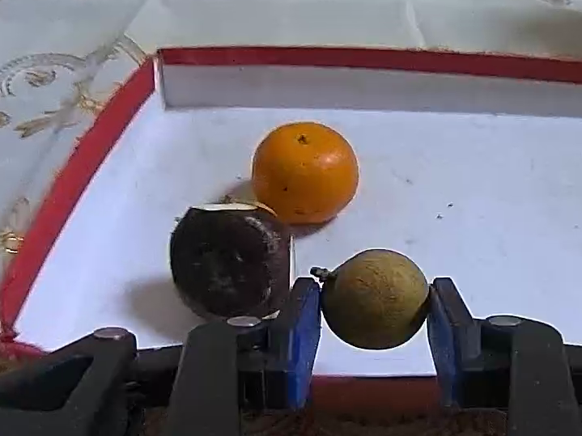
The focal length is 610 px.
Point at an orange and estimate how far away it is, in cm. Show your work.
Pixel: (304, 166)
Edge pixels: (252, 172), (358, 172)
Apparent size = 358 - 252 = 106 px
Actual size: about 4.2 cm
Distance = focal length * actual size / apparent size = 610 * 4.2 / 106 = 24.2 cm
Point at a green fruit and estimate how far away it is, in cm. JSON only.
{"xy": [371, 301], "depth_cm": 13.4}
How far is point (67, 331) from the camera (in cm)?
18.6
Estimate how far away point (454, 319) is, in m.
0.12
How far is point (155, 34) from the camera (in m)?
0.40
